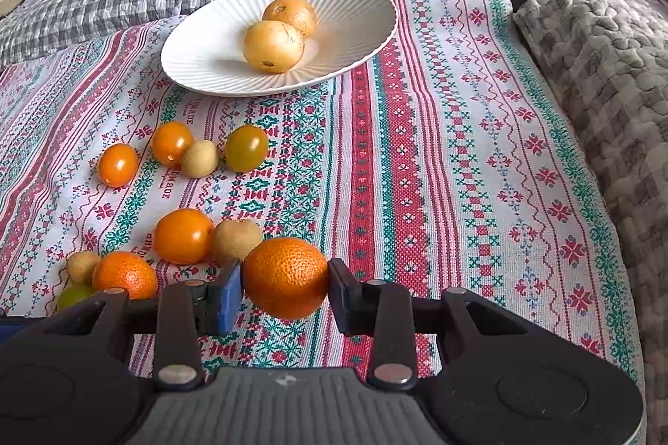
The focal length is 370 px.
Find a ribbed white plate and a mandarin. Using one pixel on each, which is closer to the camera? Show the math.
Ribbed white plate: pixel (208, 65), depth ≈ 30.8 cm
Mandarin: pixel (286, 276), depth ≈ 12.1 cm
Compare the depths: 12.1 < 30.8
Answer: mandarin
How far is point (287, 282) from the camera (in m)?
0.12
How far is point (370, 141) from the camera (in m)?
0.24
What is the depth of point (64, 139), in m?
0.31
